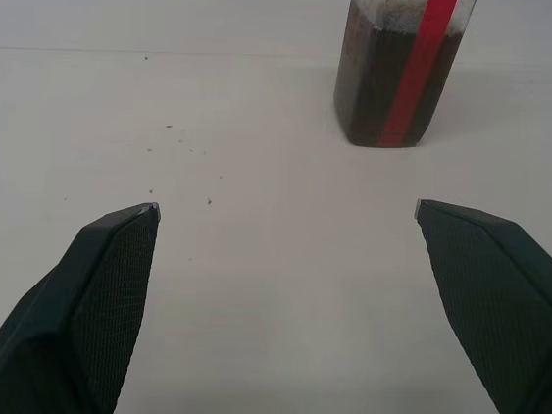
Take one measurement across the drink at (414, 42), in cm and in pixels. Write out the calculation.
Real size ≈ 5.6 cm
Opposite edges: (344, 31), (457, 49)
Apparent size = √((457 - 344)² + (49 - 31)²) = 114 px
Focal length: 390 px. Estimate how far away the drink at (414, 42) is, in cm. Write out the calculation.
Depth = focal length × real size / apparent size = 390 × 5.6 / 114 = 19.2 cm
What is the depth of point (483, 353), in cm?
7.3
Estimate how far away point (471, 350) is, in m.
0.077
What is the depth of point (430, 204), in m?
0.098
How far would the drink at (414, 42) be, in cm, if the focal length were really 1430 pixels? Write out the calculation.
Depth = focal length × real size / apparent size = 1430 × 5.6 / 114 = 70.2 cm
